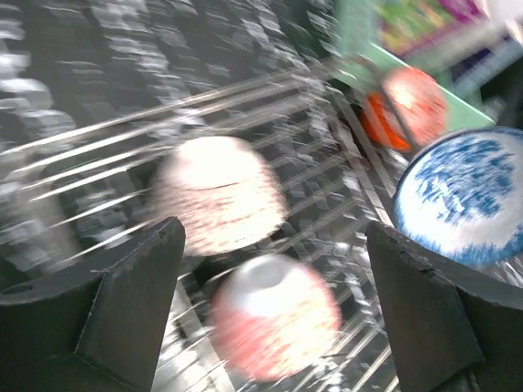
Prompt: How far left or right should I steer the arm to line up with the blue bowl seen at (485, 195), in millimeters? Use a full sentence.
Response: The arm's lateral step to align the jaws with the blue bowl seen at (485, 195) is 163 millimeters right.

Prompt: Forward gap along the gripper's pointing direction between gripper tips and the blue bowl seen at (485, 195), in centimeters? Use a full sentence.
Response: In the pointing direction, the distance still to close between the jaws and the blue bowl seen at (485, 195) is 9.1 centimeters.

